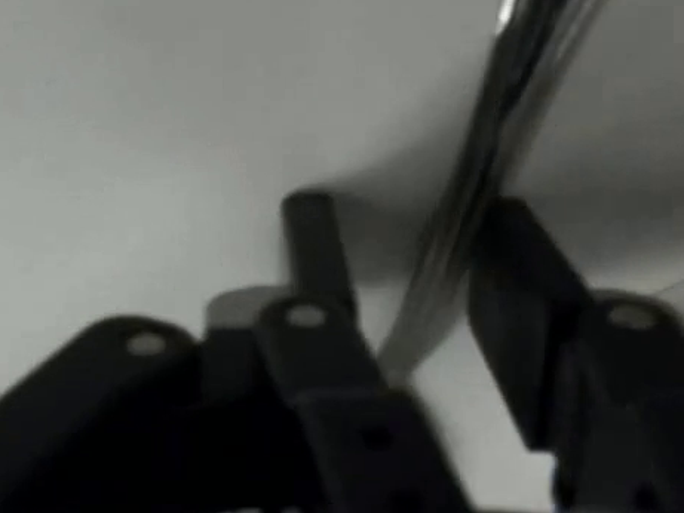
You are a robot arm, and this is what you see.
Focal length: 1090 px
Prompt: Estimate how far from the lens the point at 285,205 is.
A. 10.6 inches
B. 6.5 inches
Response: B

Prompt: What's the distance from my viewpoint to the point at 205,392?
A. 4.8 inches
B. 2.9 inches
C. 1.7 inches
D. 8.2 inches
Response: A

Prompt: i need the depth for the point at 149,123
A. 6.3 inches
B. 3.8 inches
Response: A

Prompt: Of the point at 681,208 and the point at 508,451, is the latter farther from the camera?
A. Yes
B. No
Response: A

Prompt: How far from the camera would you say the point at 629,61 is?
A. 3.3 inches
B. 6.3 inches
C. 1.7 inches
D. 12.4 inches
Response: B

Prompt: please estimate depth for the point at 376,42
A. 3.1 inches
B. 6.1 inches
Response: B

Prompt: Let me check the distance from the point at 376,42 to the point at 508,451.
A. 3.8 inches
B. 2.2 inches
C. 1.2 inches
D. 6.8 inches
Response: A

